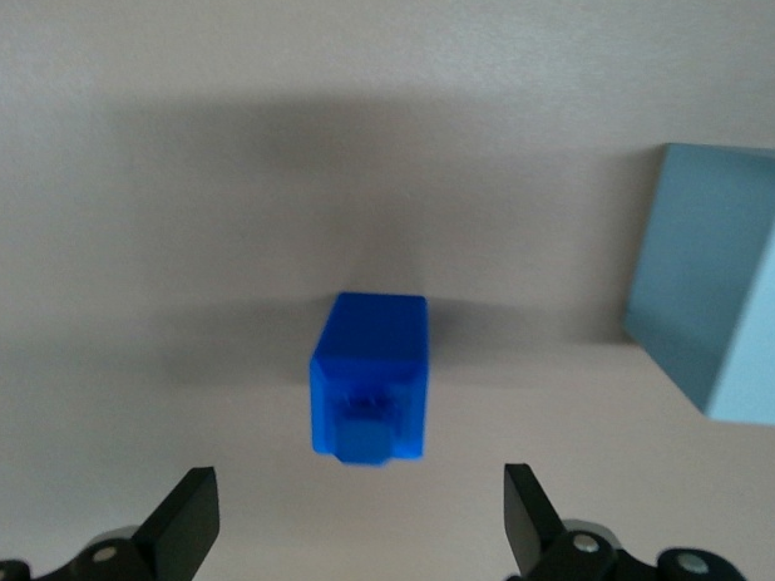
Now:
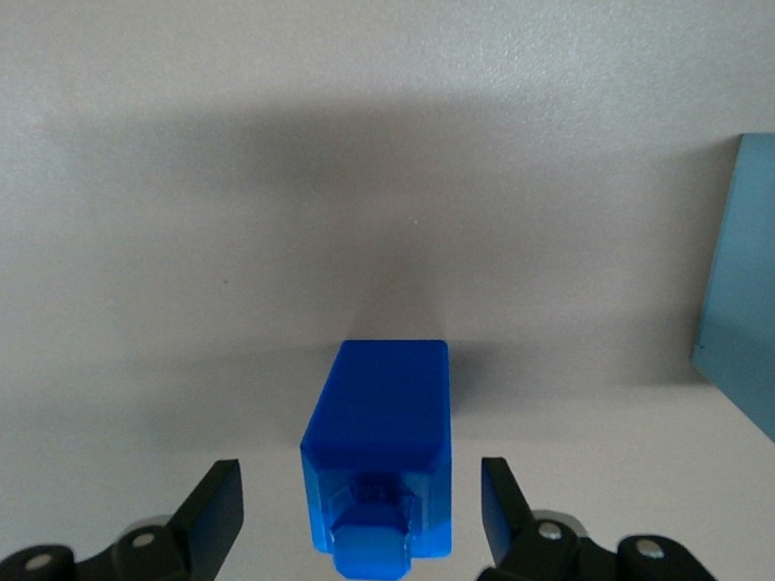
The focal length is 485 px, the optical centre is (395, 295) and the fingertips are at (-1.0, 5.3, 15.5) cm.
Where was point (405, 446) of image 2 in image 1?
[394, 365]
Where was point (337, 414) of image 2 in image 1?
[339, 342]
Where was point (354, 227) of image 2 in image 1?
[354, 197]
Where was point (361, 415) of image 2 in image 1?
[358, 344]
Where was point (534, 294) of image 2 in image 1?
[500, 262]
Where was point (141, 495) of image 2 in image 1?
[149, 421]
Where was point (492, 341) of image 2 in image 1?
[463, 300]
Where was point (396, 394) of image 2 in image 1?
[386, 332]
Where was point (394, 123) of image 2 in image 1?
[395, 112]
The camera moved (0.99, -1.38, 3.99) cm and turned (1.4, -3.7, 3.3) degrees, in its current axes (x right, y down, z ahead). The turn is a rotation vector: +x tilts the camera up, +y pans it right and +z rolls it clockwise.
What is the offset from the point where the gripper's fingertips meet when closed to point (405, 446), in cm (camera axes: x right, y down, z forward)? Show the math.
Match in image 1: (394, 365)
Lens distortion: small
Corrected for the turn = (394, 365) rotated by (-1.4, 3.7, -3.3) degrees = (430, 376)
Shift in y = 376 − 446 = -70 px
Pixels from centre = 376 − 295 = 81 px
Depth = (focal length × move down − pixels from centre × move ahead) / shift = (485 × (-1.38) − 81 × 3.99) / (-70) = (-669.3 − 323.19) / (-70) = -992.49 / (-70) = 14.2 cm
Right of the camera = (x − centre x) × depth / focal length = (405 − 395) × 14.2 / 485 = 0.3 cm
Down from the camera = (y − centre y) × depth / focal length = (446 − 295) × 14.2 / 485 = 4.4 cm
Offset = (right, down, depth) − fingertips = (0.3, 4.4, 14.2) − (-1.0, 5.3, 15.5) = (1.3, -0.9, -1.3) cm
Is that point where the fingertips would close? maybe
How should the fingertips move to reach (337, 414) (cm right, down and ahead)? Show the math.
Match in image 1: (339, 342)
Lens distortion: small
Corrected for the turn = (339, 342) rotated by (-1.4, 3.7, -3.3) degrees = (374, 356)
Shift in y = 356 − 414 = -58 px
Pixels from centre = 356 − 295 = 61 px
Depth = (focal length × move down − pixels from centre × move ahead) / shift = (485 × (-1.38) − 61 × 3.99) / (-58) = (-669.3 − 243.39) / (-58) = -912.69 / (-58) = 15.7 cm
Right of the camera = (x − centre x) × depth / focal length = (337 − 395) × 15.7 / 485 = -1.9 cm
Down from the camera = (y − centre y) × depth / focal length = (414 − 295) × 15.7 / 485 = 3.9 cm
Offset = (right, down, depth) − fingertips = (-1.9, 3.9, 15.7) − (-1.0, 5.3, 15.5) = (-0.9, -1.4, 0.2) cm
Is that point where the fingertips would close? maybe
